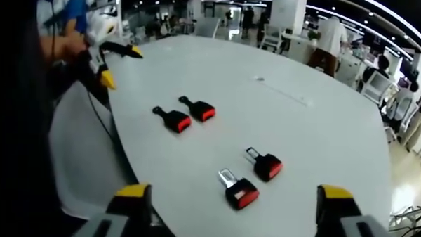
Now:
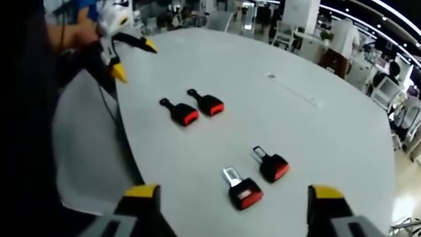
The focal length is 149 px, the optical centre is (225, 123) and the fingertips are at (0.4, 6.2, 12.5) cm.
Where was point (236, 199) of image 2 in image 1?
[233, 200]
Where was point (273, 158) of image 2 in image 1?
[266, 158]
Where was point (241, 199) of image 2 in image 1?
[238, 199]
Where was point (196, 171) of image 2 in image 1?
[192, 175]
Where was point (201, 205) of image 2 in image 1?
[198, 208]
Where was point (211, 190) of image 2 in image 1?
[207, 192]
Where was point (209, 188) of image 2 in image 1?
[205, 191]
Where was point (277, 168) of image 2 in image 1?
[271, 167]
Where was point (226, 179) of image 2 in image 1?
[222, 181]
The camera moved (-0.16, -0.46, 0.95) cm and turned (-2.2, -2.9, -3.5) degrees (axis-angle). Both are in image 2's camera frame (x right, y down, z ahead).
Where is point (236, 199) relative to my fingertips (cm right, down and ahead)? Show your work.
Match in image 1: (233, 200)
Lens distortion: small
Corrected for the turn = (233, 200) rotated by (2.2, 2.9, 3.5) degrees = (236, 194)
Shift in y = 194 - 199 = -5 px, too small to triangulate
Depth by eye ≈ 23.0 cm
Right of the camera ≈ 1.8 cm
Down from the camera ≈ 13.0 cm
Offset = (right, down, depth) - fingertips = (1.8, 13.0, 23.0) - (0.4, 6.2, 12.5) = (1.4, 6.8, 10.5) cm
If I closed now, would that point be between the fingertips? no
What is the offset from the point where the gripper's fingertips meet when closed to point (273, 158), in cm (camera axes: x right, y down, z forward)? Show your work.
Match in image 1: (266, 158)
Lens distortion: small
Corrected for the turn = (266, 158) rotated by (2.2, 2.9, 3.5) degrees = (272, 155)
Shift in y = 155 - 158 = -3 px, too small to triangulate
Depth by eye ≈ 28.6 cm
Right of the camera ≈ 9.7 cm
Down from the camera ≈ 7.1 cm
Offset = (right, down, depth) - fingertips = (9.7, 7.1, 28.6) - (0.4, 6.2, 12.5) = (9.3, 0.9, 16.1) cm
If I closed now, would that point be between the fingertips? no
